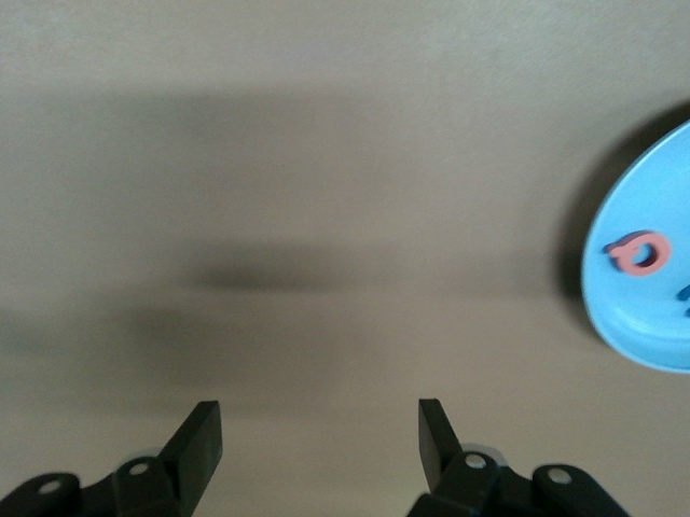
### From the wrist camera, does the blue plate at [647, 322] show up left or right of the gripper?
right

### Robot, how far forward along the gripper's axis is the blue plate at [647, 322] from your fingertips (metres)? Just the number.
0.145

